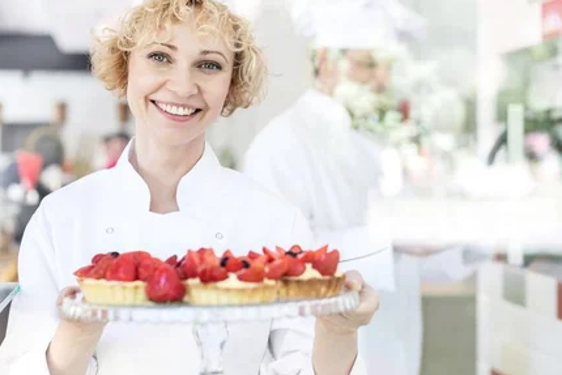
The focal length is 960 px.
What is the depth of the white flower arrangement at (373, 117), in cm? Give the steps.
Endpoints: (342, 105), (420, 125)
Real size ≈ 22.7 cm
Size in the image = √((420 - 342)² + (125 - 105)²) = 81 px
Depth = focal length × real size / size in the image = 960 × 22.7 / 81 = 269.0 cm
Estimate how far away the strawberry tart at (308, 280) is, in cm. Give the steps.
Endpoints: (273, 279), (343, 279)
Real size ≈ 9.5 cm
Size in the image = 343 - 273 = 70 px
Depth = focal length × real size / size in the image = 960 × 9.5 / 70 = 130.3 cm
